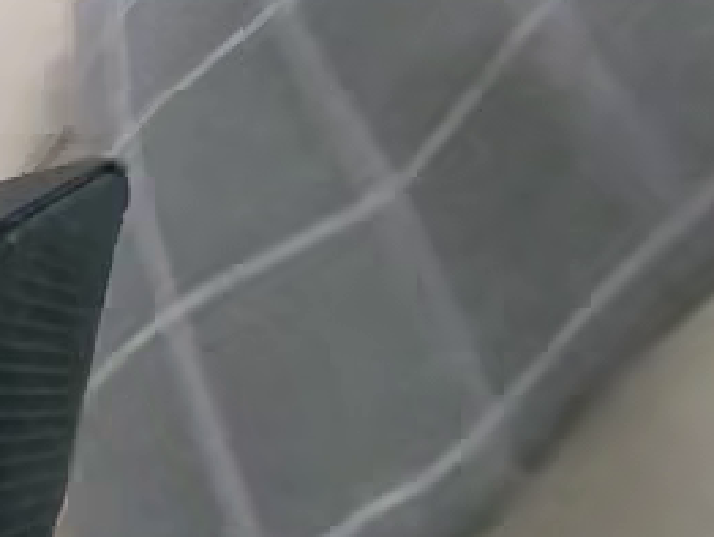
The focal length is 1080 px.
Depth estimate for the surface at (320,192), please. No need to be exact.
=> Close to 7 in.
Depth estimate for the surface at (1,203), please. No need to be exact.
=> Close to 3 in.
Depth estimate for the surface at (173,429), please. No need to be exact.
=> Close to 7 in.
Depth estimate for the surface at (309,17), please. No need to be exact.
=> Close to 8 in.
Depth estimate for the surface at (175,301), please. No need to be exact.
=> Close to 7 in.
